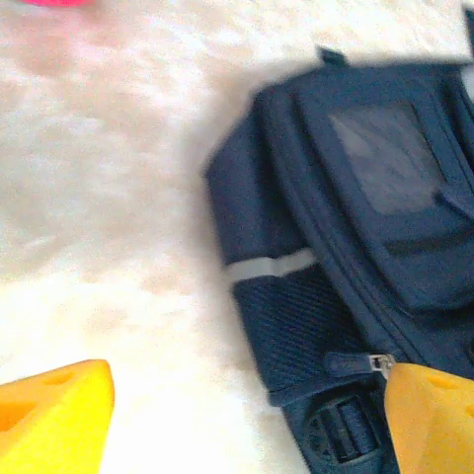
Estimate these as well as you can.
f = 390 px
Operator: How far is the zip slider at (453,197) beyond where the jaws currently end, along the gripper axis?
Robot: 17.4 centimeters
Operator: In a straight line, how far is the backpack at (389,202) from the fingertips?
Robot: 18.0 centimeters
Operator: The zip slider at (453,197): left or right of the hand?
Robot: Right
